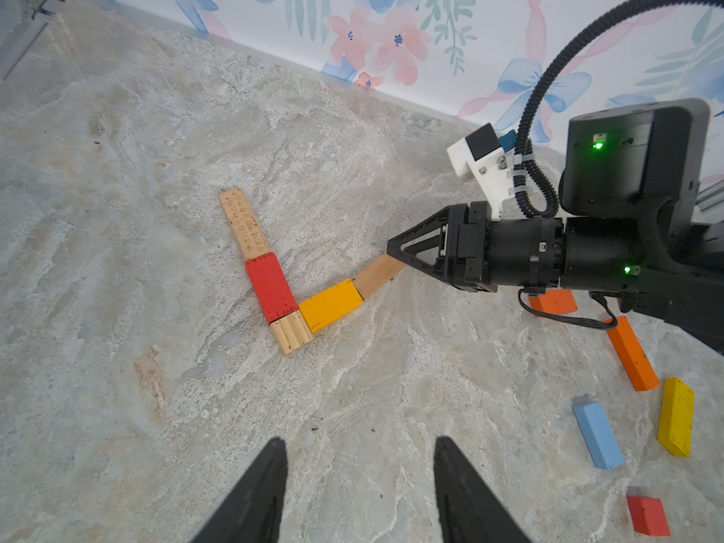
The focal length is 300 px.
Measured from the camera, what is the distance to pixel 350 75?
47.4 cm

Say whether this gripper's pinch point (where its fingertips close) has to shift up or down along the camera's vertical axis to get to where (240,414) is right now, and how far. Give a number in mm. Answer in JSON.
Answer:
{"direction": "down", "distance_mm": 59}

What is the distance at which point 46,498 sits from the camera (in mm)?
199

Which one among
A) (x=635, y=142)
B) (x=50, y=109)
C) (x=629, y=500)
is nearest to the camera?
(x=635, y=142)

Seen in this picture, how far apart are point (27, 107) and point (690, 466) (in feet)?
2.728

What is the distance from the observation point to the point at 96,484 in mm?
209

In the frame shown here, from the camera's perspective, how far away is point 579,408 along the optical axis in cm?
34.7

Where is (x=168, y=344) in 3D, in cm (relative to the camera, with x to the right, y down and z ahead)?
(-16.3, 5.7, 25.5)

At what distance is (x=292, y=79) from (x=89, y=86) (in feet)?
0.741

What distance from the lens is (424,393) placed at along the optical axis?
305 millimetres

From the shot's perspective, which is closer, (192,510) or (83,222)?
(192,510)

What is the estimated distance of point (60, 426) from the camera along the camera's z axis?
0.706ft

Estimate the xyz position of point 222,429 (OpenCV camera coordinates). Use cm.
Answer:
(-11.3, 12.0, 24.3)

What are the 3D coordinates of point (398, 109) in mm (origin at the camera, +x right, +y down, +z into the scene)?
(55, -229, 464)

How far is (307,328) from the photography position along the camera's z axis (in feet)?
0.926

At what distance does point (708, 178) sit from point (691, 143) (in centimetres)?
71.9

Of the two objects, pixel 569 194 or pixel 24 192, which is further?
pixel 24 192

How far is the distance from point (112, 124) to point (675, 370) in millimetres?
768

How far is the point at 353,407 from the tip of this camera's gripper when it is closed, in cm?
19.7

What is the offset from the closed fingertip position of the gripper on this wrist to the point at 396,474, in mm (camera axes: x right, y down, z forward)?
(31, 119, 174)

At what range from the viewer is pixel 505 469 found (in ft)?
0.987

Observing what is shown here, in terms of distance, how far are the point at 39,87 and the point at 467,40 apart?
506 millimetres

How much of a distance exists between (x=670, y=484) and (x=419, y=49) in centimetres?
61.4

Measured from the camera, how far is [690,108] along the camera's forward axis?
0.553ft

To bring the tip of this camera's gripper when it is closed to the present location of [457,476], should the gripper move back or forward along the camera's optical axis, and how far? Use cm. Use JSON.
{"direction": "back", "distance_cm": 2.0}

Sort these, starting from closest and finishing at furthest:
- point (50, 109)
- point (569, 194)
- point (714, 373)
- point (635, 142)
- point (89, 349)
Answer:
point (635, 142) → point (569, 194) → point (89, 349) → point (50, 109) → point (714, 373)

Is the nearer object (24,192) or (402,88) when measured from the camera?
(24,192)
